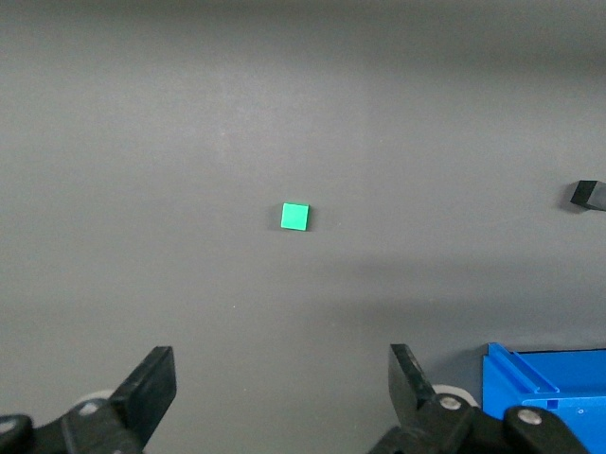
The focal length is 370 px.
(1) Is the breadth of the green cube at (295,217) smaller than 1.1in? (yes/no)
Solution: no
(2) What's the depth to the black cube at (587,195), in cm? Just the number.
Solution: 50.8
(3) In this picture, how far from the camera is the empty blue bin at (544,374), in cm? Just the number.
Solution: 51.1
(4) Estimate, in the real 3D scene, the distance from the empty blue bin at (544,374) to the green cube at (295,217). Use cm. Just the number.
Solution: 41.5
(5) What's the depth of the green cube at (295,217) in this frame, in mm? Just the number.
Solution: 528
